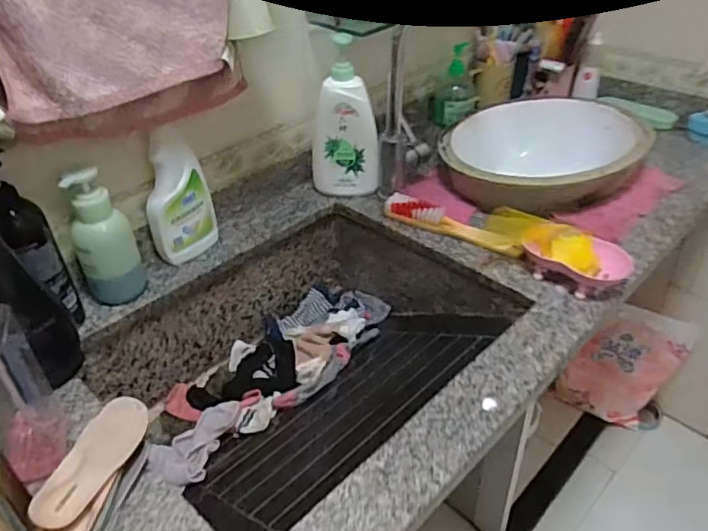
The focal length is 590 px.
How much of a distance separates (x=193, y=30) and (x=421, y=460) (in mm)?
560

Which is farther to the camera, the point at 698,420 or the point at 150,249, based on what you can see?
the point at 698,420

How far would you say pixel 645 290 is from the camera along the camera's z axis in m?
1.418

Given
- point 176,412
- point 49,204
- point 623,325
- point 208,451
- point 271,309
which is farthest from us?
point 623,325

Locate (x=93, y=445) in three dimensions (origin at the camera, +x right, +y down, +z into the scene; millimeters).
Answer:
(-264, 183, 596)

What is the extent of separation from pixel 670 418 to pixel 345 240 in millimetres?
1071

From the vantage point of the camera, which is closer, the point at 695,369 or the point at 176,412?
the point at 176,412

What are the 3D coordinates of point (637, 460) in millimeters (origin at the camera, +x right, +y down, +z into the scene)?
(712, 490, 1476)

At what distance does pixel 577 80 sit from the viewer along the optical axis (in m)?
1.276

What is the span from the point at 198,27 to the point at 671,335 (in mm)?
1232

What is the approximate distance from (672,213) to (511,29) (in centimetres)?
57.6

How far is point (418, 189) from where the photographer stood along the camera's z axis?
1033 millimetres

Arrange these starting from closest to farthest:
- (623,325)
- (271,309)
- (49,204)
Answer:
1. (49,204)
2. (271,309)
3. (623,325)

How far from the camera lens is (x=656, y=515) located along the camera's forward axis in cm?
138.3

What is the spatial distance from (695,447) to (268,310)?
47.25 inches

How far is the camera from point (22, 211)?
0.692 meters

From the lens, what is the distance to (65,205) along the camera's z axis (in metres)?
0.757

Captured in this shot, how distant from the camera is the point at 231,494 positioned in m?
0.714

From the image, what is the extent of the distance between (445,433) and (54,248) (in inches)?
20.69

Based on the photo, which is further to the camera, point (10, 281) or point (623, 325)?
point (623, 325)

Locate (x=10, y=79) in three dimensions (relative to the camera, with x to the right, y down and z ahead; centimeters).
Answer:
(-35.3, -19.1, 60.2)

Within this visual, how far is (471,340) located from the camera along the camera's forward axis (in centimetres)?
83.4

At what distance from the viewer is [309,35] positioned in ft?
3.125
